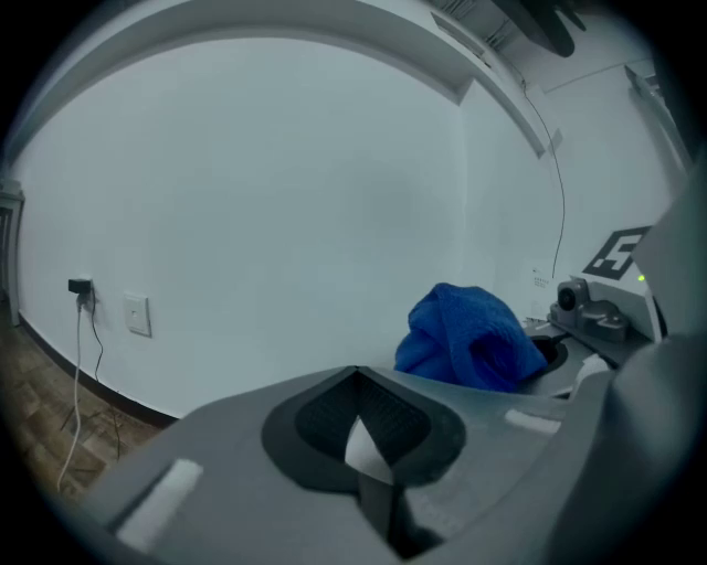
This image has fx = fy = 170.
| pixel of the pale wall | x=276, y=199 |
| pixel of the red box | red box not visible |
